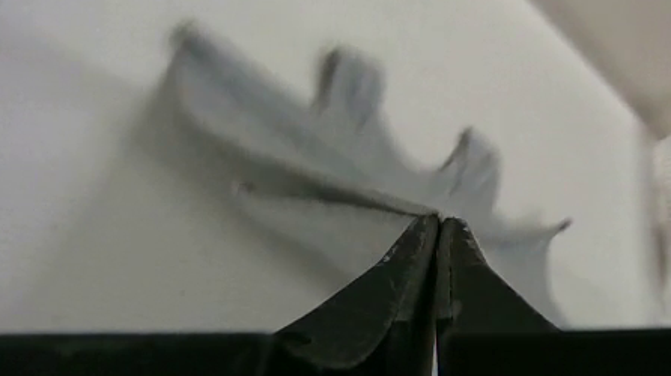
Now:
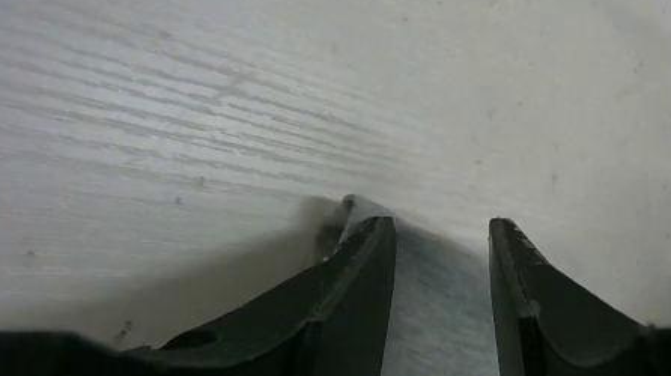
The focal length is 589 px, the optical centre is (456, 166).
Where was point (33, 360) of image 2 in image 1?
on the gripper
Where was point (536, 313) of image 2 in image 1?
on the gripper
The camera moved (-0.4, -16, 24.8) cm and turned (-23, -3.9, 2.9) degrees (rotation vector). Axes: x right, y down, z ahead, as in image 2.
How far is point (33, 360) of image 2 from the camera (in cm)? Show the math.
Match in image 1: it moves with the camera, so can't triangulate
Depth: about 3.2 cm
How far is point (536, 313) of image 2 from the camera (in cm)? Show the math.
Match in image 1: it moves with the camera, so can't triangulate
Depth: about 8.4 cm
